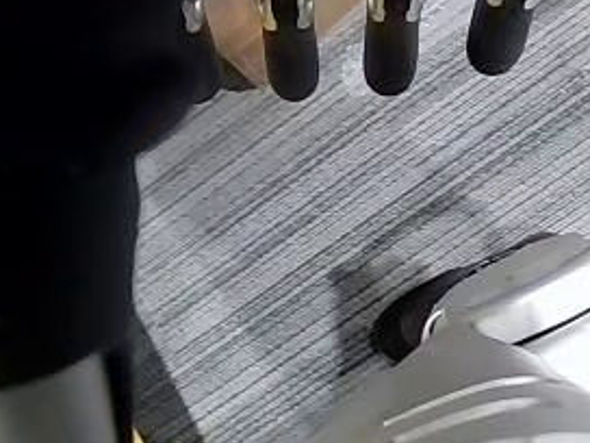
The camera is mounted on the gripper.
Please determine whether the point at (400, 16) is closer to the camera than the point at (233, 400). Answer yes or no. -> yes
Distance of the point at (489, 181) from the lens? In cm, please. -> 53.5 centimetres
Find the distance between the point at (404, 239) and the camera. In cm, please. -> 55.0 centimetres
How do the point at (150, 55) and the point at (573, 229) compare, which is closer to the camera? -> the point at (150, 55)
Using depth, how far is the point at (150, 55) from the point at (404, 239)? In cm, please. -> 50.1 centimetres
